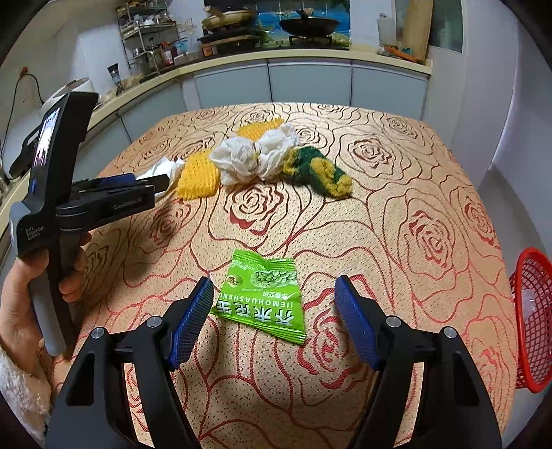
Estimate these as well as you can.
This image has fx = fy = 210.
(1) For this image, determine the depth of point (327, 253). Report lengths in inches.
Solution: Depth: 6.3 in.
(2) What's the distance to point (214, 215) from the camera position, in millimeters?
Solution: Point (214, 215) sits about 200 mm away.
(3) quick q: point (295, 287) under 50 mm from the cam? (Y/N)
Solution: N
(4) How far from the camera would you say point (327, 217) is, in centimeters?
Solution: Point (327, 217) sits about 18.4 cm away.
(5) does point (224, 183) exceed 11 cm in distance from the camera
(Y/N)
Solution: Y
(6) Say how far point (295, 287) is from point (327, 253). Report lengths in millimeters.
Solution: About 55 mm, straight-line.
